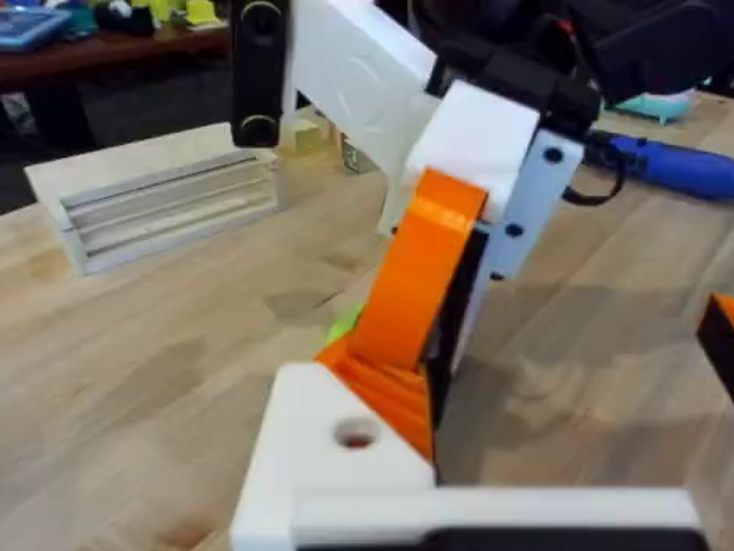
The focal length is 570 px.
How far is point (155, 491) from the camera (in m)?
0.313
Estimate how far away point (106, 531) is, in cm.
29.4
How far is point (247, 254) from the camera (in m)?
0.494
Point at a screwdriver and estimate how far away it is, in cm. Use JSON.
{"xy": [703, 174], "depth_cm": 59.0}
